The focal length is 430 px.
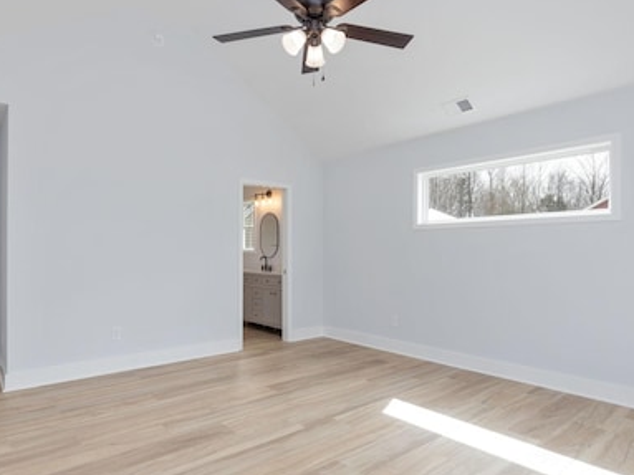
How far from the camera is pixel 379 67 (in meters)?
4.32

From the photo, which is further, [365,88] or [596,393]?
[365,88]

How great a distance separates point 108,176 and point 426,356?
3.97m

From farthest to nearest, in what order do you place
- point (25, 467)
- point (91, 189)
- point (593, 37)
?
point (91, 189) > point (593, 37) > point (25, 467)

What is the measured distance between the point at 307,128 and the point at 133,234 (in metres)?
2.61

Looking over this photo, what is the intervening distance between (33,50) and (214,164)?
1988 millimetres

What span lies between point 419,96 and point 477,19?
108 cm

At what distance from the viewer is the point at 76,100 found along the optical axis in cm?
406

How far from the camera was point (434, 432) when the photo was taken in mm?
2939

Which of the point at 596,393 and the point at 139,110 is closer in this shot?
the point at 596,393

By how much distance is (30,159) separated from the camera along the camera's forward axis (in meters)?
3.80

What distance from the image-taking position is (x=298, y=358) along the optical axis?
16.1 ft

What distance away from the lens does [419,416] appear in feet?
10.6

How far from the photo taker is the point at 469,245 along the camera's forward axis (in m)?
4.69

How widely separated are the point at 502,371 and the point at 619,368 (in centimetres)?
100

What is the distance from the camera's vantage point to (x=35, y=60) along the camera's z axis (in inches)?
151

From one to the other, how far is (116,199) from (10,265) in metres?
1.11

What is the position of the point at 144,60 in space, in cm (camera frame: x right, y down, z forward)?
(-181, -184, 449)

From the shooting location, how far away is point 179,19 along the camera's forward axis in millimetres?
4505

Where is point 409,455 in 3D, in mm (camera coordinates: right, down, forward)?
(556, 1332, 2595)

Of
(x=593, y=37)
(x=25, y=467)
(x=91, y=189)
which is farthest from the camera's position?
(x=91, y=189)

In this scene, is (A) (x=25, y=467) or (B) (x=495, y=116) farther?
(B) (x=495, y=116)

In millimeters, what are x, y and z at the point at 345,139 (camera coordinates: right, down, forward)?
(345, -1250, 5660)
